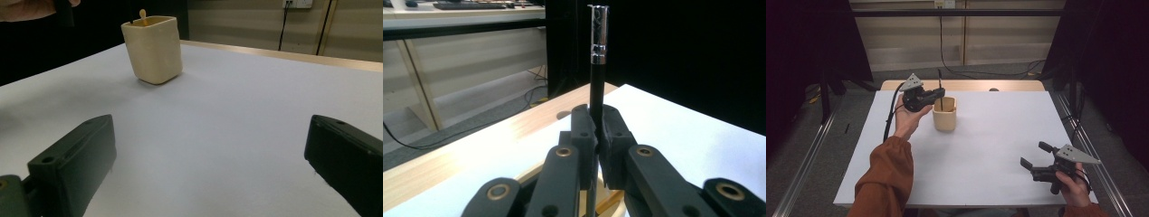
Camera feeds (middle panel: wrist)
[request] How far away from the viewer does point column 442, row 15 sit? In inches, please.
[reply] Around 41.4 in.
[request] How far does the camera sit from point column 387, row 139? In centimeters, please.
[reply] I'd say 118.9 cm.
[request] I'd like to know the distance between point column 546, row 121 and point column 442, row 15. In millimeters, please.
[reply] 1035 mm or so.
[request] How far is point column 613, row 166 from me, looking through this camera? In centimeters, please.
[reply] Its depth is about 7.9 cm.
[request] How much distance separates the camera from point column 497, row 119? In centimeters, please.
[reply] About 152.7 cm.
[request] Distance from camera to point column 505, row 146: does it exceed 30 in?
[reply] No.
